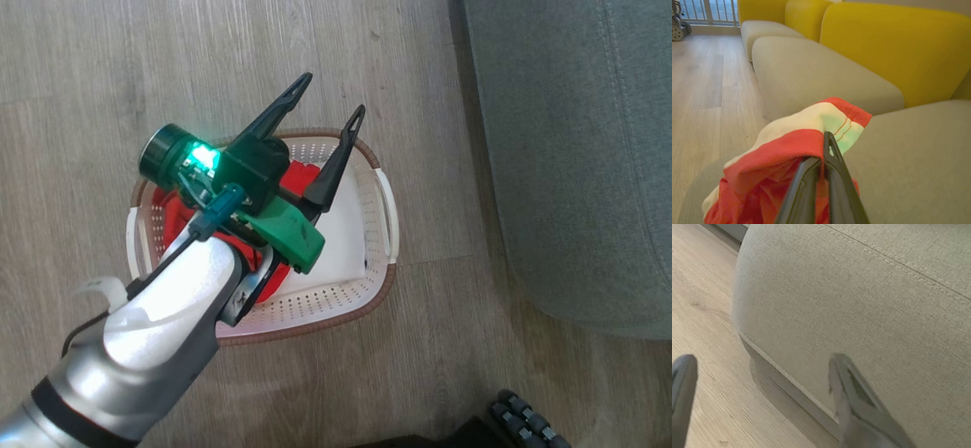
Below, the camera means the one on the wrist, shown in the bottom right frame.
Say whether the seat cushion located at <950, 314> sits closer to the lens than the point at <782, 376> does.
Yes.
How far into the scene is the point at <786, 378>, counting from the camera? No need to be exact.
50 centimeters.
Which is the far one, the point at <822, 320> or the point at <956, 342>?
The point at <822, 320>.
How far back from the lens is the point at <909, 359>? No need to be exact.
35 centimeters.
Would you say the point at <895, 388> is behind the point at <793, 332>, depth-wise, from the camera's view?
No.
Estimate, in the real 3D scene, the distance from the point at <822, 320> to the seat cushion located at <950, 314>. No need to be exact.
14 centimeters.
